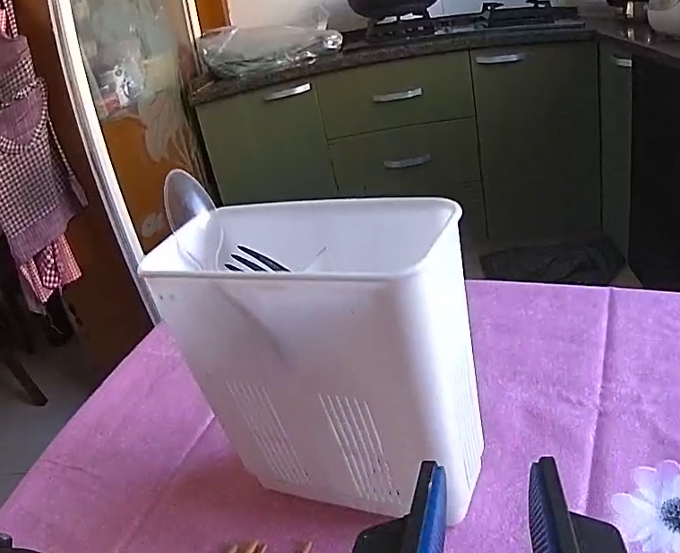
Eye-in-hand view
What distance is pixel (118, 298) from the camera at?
1.40 metres.
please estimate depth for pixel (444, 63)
1.56 metres.
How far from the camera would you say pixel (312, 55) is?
1.69 metres.
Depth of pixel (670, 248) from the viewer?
1.18 metres.
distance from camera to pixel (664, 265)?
1.25 metres.
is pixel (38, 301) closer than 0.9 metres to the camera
No.
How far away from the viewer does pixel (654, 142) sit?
1.18 metres.
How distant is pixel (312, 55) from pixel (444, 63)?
0.43 metres.
